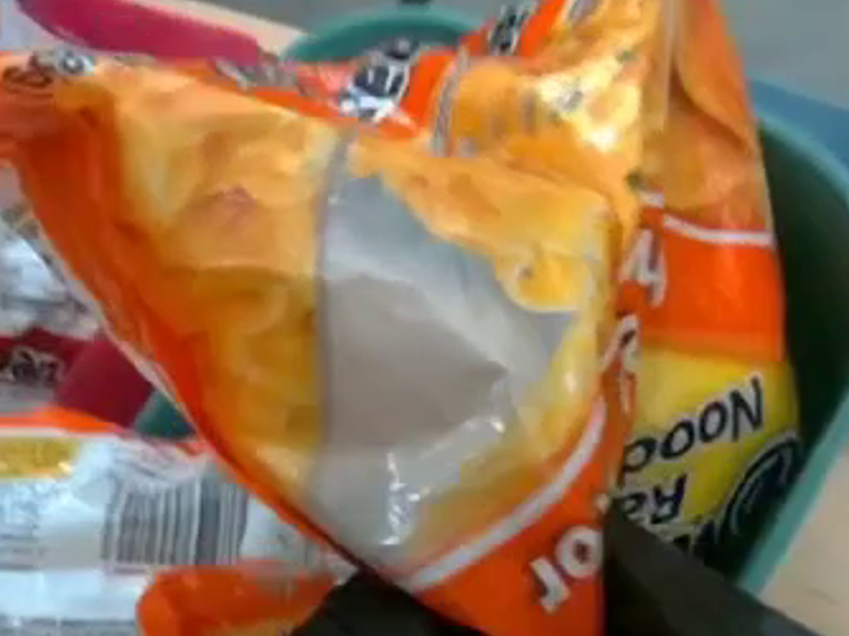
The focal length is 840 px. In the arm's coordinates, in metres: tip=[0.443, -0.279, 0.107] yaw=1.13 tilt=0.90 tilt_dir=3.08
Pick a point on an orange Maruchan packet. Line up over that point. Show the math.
Orange Maruchan packet: at (413, 314)
Going straight down, the gripper lands at: (536, 554)
Offset right in the image ≈ 0.004 m
Offset up in the image ≈ 0.011 m
Image right, in the arm's axes = (cos(yaw), sin(yaw)) = (cos(1.13), sin(1.13)) = (0.427, 0.904)
Image up, in the arm's axes = (-sin(yaw), cos(yaw)) = (-0.904, 0.427)
Move = offset right × image right + offset up × image up = 0.004 × (0.427, 0.904) + 0.011 × (-0.904, 0.427) = (-0.008, 0.008) m
Goal = tip + move = (0.443, -0.279) + (-0.008, 0.008) = (0.435, -0.271) m
Length of the move = √((-0.008)² + 0.008²) = 0.011 m
Already lined up (within 0.02 m)? 0.011 < 0.02, so yes
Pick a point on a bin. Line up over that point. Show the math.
Bin: at (837, 286)
Going straight down, the gripper lands at: (536, 554)
Offset right in the image ≈ 0.044 m
Offset up in the image ≈ 0.046 m
Image right, in the arm's axes = (cos(yaw), sin(yaw)) = (cos(1.13), sin(1.13)) = (0.427, 0.904)
Image up, in the arm's axes = (-sin(yaw), cos(yaw)) = (-0.904, 0.427)
Move = offset right × image right + offset up × image up = 0.044 × (0.427, 0.904) + 0.046 × (-0.904, 0.427) = (-0.023, 0.059) m
Goal = tip + move = (0.443, -0.279) + (-0.023, 0.059) = (0.420, -0.220) m
Length of the move = √((-0.023)² + 0.059²) = 0.063 m
Already lined up (within 0.02 m)? 0.063 ≥ 0.02, so no
